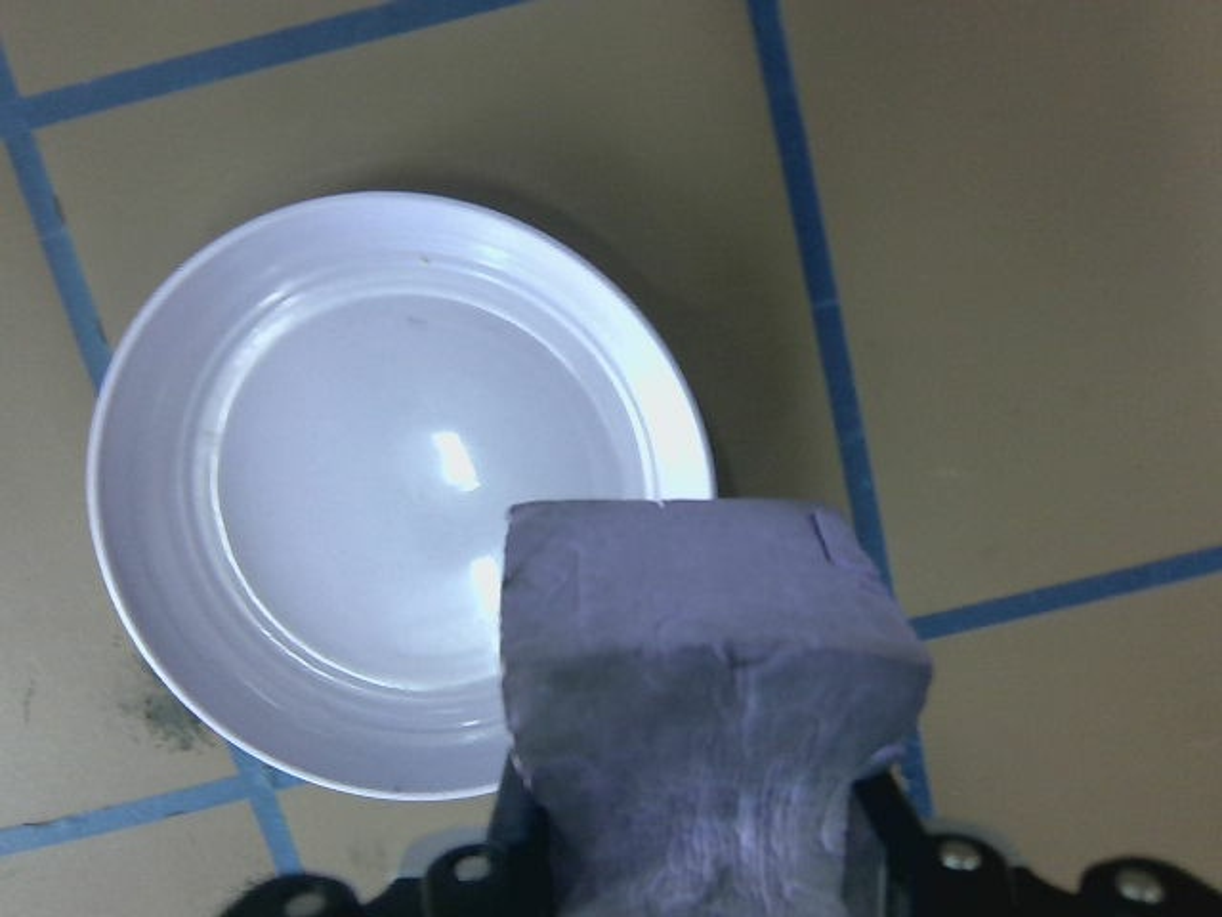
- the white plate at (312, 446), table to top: 1 inch
